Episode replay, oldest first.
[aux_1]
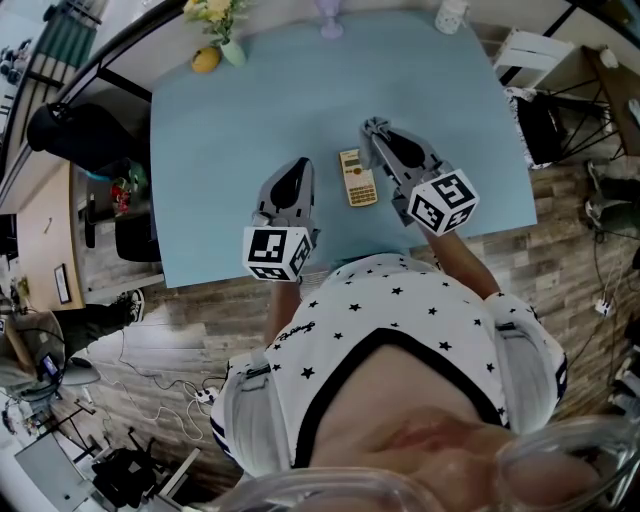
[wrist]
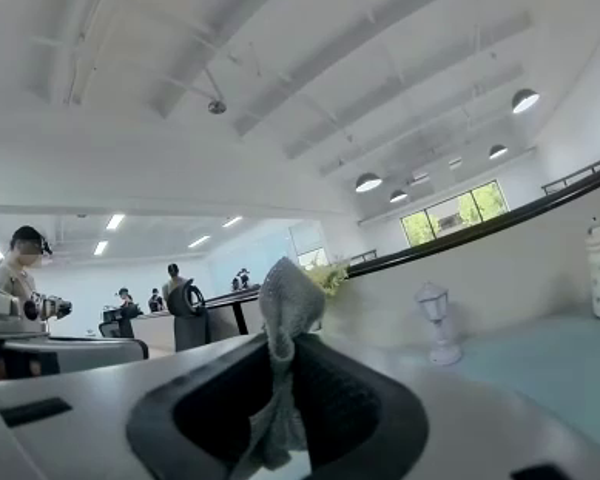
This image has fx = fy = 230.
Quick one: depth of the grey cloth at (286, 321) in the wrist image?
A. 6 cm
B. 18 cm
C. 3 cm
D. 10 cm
D.

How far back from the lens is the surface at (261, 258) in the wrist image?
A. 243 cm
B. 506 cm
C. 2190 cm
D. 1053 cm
B.

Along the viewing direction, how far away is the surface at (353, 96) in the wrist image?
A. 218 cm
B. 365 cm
B.

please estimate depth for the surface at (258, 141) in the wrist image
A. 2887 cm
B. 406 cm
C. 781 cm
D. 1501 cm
B.

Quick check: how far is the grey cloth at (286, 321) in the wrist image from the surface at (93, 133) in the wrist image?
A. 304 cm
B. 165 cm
A.

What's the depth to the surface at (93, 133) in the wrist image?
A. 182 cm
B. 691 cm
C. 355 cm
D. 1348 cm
A.

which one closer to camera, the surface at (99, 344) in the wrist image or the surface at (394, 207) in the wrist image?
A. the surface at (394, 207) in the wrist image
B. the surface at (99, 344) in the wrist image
B.

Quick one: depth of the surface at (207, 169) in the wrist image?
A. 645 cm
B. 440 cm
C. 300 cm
C.

